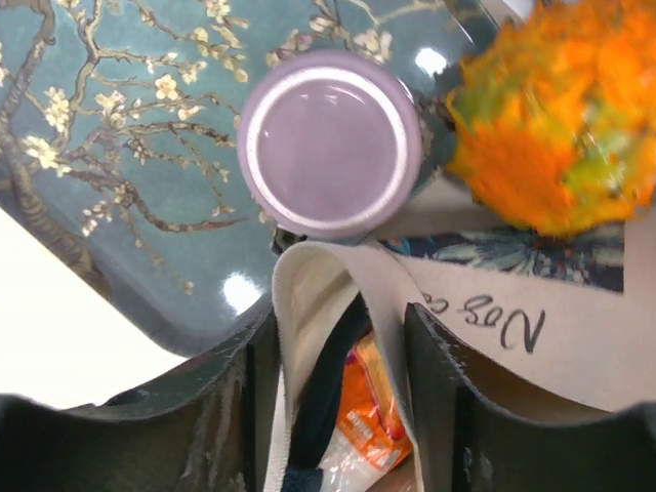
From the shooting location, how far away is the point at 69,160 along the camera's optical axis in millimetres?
310

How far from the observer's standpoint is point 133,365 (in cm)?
36.9

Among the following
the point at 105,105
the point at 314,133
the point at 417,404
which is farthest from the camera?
the point at 105,105

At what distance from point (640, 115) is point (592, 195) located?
3.2 cm

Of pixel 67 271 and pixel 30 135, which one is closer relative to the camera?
pixel 30 135

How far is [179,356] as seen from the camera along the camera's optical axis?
337 millimetres

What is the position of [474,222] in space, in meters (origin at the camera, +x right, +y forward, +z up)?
(0.078, 0.232, 0.012)

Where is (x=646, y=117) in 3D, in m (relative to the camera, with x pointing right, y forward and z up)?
(0.115, 0.152, 0.047)

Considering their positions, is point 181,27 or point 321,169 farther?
point 181,27

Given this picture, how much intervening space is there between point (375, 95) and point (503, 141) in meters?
0.056

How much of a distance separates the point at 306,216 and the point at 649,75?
0.474 ft

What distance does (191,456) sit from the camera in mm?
69

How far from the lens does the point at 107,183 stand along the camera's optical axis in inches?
12.24

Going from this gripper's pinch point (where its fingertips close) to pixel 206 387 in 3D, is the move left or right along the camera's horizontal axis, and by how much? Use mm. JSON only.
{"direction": "left", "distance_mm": 27}

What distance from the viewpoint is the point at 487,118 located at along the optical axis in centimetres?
17.4

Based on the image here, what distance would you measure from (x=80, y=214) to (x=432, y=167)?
24.6cm

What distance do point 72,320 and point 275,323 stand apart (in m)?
0.295

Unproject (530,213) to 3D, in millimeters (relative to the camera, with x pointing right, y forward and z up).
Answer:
(89, 188, 14)

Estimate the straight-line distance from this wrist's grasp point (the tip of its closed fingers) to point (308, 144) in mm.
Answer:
84

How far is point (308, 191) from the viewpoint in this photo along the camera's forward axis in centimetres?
20.4

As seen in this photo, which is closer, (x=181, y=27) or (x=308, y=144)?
(x=308, y=144)

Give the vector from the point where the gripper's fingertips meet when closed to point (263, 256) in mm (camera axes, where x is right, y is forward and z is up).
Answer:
(-50, 163, 14)

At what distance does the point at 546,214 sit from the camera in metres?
0.182

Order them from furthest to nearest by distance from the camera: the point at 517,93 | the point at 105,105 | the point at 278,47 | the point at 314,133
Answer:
the point at 105,105
the point at 278,47
the point at 314,133
the point at 517,93

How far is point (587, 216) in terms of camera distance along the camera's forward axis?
0.173 m

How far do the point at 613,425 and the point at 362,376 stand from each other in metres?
0.209

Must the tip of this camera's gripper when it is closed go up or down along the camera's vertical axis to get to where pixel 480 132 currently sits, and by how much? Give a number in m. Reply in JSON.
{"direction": "up", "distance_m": 0.069}
